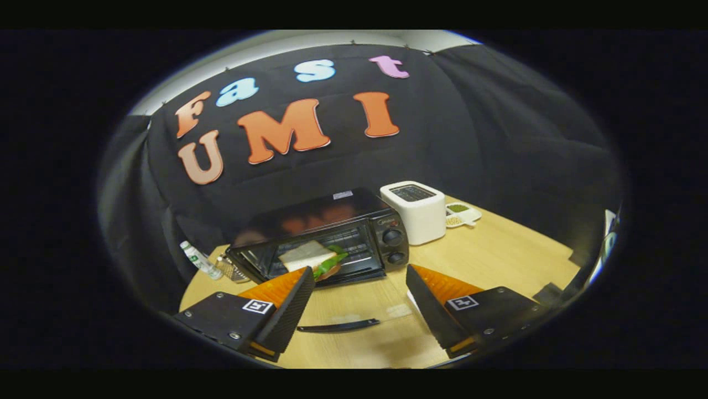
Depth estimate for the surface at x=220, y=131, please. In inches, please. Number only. 21.2
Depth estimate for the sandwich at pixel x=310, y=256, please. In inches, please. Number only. 14.3
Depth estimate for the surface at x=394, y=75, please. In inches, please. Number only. 23.2
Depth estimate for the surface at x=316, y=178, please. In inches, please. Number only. 28.3
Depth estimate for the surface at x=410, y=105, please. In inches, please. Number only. 26.2
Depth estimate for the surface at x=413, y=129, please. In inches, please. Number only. 28.1
